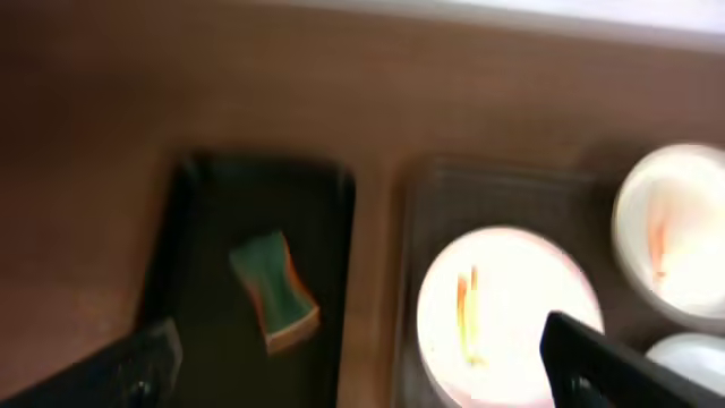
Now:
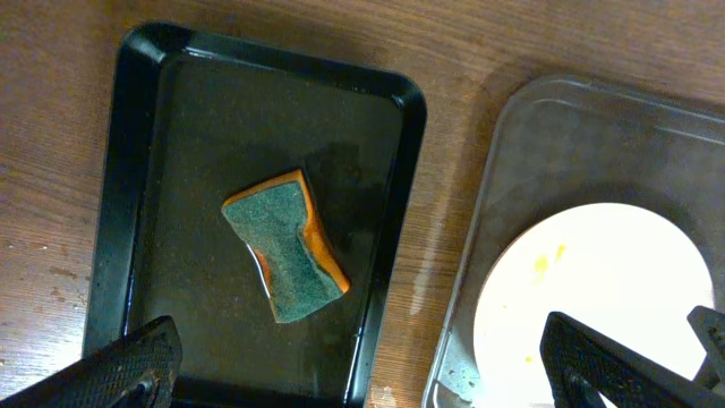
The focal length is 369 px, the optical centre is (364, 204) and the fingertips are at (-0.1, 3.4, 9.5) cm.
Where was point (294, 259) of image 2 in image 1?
[279, 289]
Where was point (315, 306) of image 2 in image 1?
[295, 320]
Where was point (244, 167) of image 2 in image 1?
[244, 233]
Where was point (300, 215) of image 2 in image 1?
[282, 256]
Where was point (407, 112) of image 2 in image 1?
[345, 187]
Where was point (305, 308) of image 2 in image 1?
[287, 322]
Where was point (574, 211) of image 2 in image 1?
[471, 236]
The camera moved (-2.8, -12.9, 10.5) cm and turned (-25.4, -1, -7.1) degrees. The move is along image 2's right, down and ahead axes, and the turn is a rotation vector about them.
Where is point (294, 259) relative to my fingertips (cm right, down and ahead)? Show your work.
Same point in image 1: (279, 289)
Lens distortion: small
With the camera's turn undone = (279, 289) rotated by (25.4, 1, 7.1) degrees = (286, 112)
Disparity in y = 112 - 259 = -147 px
Pixels from centre = 112 - 204 = -92 px
Depth = (focal length * move down - pixels from centre * move ahead) / disparity = (369 * (-12.9) - (-92) * 10.5) / (-147) = (-4760.1 - (-966)) / (-147) = -3794.1 / (-147) = 25.8 cm
Right of the camera = (x - centre x) * depth / focal length = (294 - 364) * 25.8 / 369 = -4.9 cm
Down from the camera = (y - centre y) * depth / focal length = (259 - 204) * 25.8 / 369 = 3.8 cm
From the fingertips = (right, down, depth) - fingertips = (-4.9, 3.8, 25.8) - (-0.1, 3.4, 9.5) = (-4.8, 0.4, 16.3) cm
If I closed now, would that point be between the fingertips? no
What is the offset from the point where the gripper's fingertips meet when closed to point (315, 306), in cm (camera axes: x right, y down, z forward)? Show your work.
Same point in image 1: (295, 320)
Lens distortion: small
With the camera's turn undone = (295, 320) rotated by (25.4, 1, 7.1) degrees = (301, 144)
Disparity in y = 144 - 306 = -162 px
Pixels from centre = 144 - 204 = -60 px
Depth = (focal length * move down - pixels from centre * move ahead) / disparity = (369 * (-12.9) - (-60) * 10.5) / (-162) = (-4760.1 - (-630)) / (-162) = -4130.1 / (-162) = 25.5 cm
Right of the camera = (x - centre x) * depth / focal length = (315 - 364) * 25.5 / 369 = -3.4 cm
Down from the camera = (y - centre y) * depth / focal length = (306 - 204) * 25.5 / 369 = 7.0 cm
From the fingertips = (right, down, depth) - fingertips = (-3.4, 7.0, 25.5) - (-0.1, 3.4, 9.5) = (-3.3, 3.6, 16.0) cm
If I closed now, would that point be between the fingertips? no
